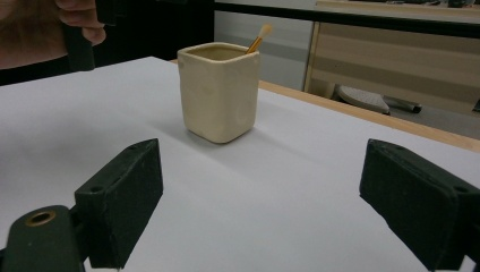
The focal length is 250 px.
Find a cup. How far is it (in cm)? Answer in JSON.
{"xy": [219, 94], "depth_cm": 27.0}
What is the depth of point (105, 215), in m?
0.061
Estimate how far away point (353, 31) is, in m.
1.260
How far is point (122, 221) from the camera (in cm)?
6.8
